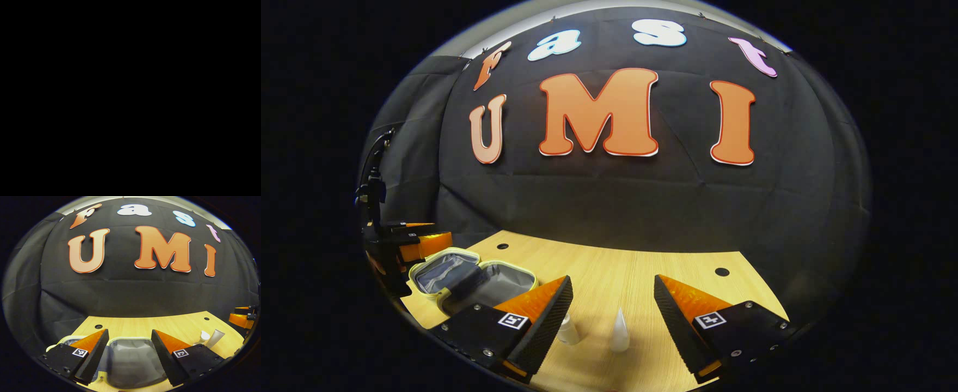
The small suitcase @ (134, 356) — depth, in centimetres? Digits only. 27.8
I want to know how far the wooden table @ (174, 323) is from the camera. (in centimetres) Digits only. 50.0
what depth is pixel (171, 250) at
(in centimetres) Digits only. 41.3
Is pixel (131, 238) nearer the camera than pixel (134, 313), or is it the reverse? pixel (131, 238)
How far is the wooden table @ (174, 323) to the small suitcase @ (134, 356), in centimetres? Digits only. 37.0
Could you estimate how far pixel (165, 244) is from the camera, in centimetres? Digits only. 40.3
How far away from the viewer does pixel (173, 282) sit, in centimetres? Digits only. 50.7
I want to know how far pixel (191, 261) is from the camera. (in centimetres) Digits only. 44.3
